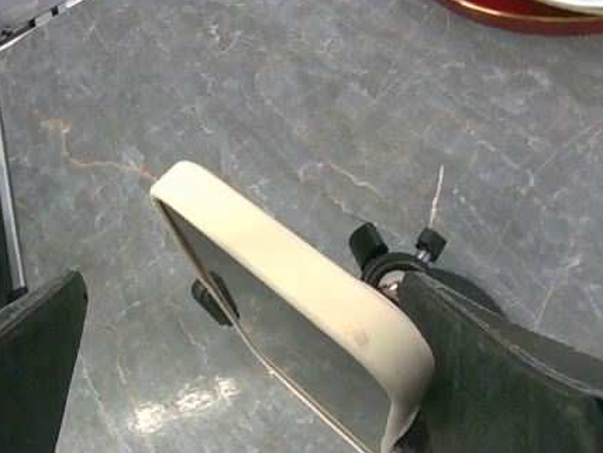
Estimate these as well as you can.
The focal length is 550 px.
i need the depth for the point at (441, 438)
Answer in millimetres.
It's 123 millimetres away.
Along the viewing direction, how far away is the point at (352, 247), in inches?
Its depth is about 9.1 inches.
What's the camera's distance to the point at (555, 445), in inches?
3.1 inches or so.
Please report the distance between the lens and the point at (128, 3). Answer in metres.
The point at (128, 3) sits about 0.528 metres away.
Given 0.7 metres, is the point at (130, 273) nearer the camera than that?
yes
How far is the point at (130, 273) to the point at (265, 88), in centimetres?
I'd say 18.5 centimetres.
